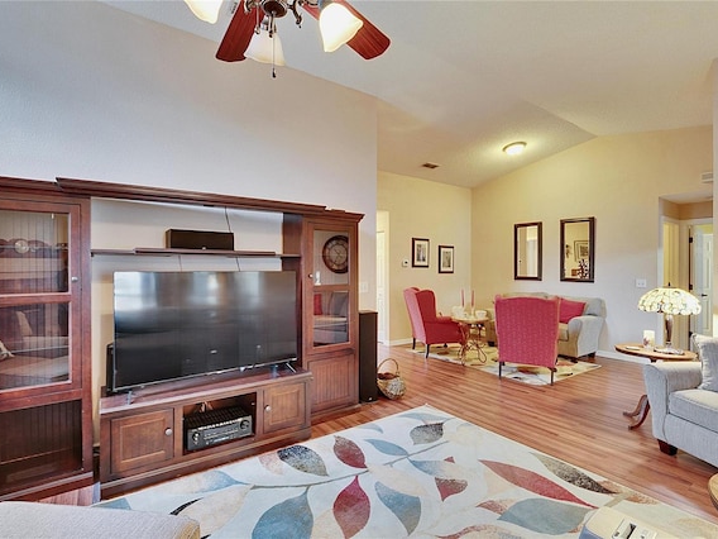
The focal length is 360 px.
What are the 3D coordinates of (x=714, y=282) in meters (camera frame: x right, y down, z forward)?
(3.26, 0.12, 3.35)

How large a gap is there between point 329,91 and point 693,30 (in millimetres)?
3059

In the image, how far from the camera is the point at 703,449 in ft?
7.97

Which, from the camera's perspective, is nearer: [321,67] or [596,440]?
[596,440]

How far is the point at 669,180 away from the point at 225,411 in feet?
21.0

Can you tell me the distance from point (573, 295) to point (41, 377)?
692 cm

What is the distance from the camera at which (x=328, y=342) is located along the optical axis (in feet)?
11.0

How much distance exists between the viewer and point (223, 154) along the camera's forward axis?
3.16 metres

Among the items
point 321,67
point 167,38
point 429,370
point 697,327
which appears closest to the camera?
point 167,38

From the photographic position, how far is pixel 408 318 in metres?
6.75

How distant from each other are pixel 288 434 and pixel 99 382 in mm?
1462

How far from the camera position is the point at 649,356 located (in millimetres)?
3236

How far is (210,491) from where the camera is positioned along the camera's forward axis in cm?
224

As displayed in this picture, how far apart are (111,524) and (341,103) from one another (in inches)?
150

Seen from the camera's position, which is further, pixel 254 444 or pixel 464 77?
pixel 464 77

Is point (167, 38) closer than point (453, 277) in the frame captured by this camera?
Yes

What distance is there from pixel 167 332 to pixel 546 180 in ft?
21.3

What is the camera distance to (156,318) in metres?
2.51

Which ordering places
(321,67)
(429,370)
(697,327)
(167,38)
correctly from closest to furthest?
(167,38), (321,67), (429,370), (697,327)

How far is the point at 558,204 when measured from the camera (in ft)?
21.0

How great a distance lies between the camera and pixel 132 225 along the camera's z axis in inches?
109

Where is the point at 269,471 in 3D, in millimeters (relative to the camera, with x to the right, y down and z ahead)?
(-609, 1374, 2458)

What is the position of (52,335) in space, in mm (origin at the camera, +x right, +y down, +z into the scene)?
(-1954, 423, 2283)
